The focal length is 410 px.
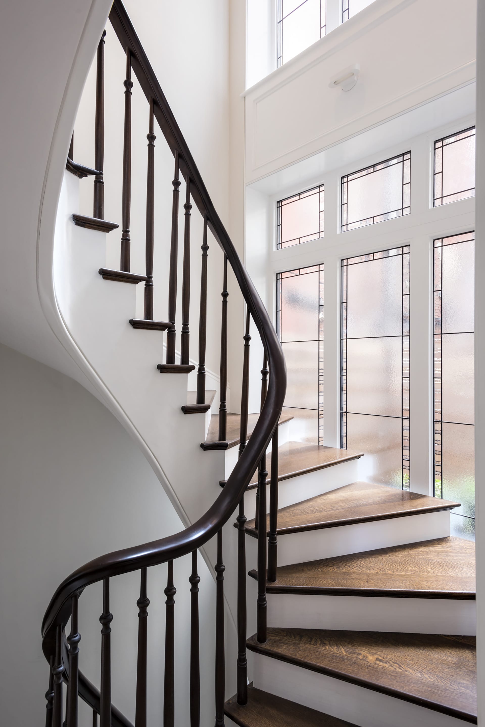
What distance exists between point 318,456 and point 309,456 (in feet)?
0.22

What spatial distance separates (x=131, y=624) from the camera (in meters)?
2.54

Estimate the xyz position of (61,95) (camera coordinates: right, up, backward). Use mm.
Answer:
(-333, 494, -761)

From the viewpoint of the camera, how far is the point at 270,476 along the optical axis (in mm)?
1702

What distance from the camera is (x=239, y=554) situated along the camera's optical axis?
1477 millimetres

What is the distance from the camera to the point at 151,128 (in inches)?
64.1

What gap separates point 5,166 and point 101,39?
2.92 ft

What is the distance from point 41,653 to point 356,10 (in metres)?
4.35

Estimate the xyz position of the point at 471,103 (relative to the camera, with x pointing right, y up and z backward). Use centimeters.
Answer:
(117, 133, -211)

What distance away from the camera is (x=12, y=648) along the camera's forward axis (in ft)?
7.55

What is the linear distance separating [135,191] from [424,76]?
182 cm

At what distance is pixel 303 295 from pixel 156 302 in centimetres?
106

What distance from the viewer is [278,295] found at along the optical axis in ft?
10.6

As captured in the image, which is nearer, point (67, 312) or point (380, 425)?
point (67, 312)

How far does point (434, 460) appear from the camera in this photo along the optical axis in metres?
2.29

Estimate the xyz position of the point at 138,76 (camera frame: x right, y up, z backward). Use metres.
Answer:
(-0.41, 1.12, -1.61)

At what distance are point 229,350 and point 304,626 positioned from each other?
6.69ft

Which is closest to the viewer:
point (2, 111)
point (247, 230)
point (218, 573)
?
point (2, 111)

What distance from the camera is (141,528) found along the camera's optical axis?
104 inches

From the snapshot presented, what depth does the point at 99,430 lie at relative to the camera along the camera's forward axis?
258 centimetres

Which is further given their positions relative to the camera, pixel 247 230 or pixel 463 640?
pixel 247 230

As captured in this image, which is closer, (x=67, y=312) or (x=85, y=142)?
(x=67, y=312)

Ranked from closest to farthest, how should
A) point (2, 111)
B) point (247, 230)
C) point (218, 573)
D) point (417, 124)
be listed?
point (2, 111) → point (218, 573) → point (417, 124) → point (247, 230)
